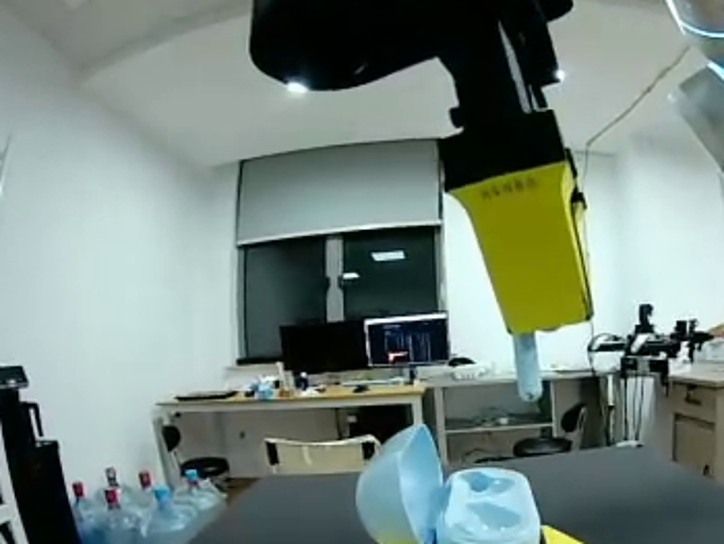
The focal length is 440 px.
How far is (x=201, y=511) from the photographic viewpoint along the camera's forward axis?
148.0cm

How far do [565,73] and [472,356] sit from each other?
1.921m

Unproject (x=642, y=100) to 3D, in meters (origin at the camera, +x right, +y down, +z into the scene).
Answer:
(1.648, -1.211, 2.224)

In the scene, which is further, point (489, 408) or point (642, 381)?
point (489, 408)

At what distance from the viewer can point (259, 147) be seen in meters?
3.173

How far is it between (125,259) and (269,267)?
1.234m

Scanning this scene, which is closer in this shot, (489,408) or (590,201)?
(489,408)

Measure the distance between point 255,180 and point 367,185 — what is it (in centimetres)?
92.1

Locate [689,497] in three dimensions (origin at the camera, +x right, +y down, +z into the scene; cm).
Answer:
(37.3, 25.4, 34.7)

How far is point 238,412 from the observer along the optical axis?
2.947 metres

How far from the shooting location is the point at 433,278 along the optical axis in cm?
309.2

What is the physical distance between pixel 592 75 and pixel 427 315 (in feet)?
5.940

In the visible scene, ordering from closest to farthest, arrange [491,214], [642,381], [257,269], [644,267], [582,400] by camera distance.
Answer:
[491,214] → [642,381] → [582,400] → [644,267] → [257,269]

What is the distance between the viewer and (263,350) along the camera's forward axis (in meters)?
3.235

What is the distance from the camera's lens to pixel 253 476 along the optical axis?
2.859 m

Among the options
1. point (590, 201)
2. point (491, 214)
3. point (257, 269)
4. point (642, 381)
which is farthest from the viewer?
point (257, 269)

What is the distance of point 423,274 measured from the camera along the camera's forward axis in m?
3.114

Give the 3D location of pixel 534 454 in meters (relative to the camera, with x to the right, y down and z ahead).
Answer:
(0.798, 0.855, 1.805)

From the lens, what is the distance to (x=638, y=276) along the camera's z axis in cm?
263.1

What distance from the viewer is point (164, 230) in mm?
2799

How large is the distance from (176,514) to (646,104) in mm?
3342

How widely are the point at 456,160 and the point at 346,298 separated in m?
3.114

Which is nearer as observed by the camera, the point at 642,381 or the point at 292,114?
the point at 642,381
